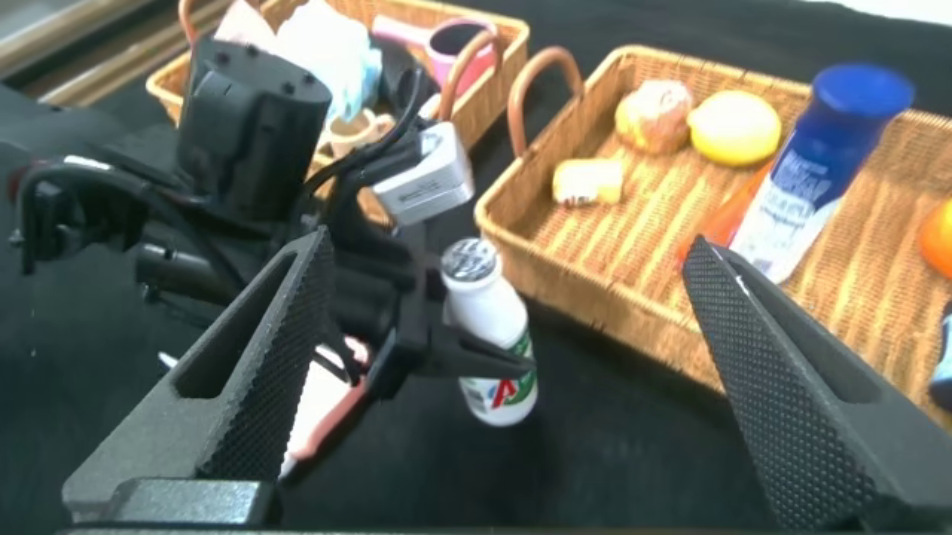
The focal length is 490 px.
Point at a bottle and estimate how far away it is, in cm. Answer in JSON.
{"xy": [864, 94], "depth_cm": 27.7}
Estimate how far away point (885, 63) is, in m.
0.555
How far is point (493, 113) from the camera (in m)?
0.567
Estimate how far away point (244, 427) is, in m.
0.080
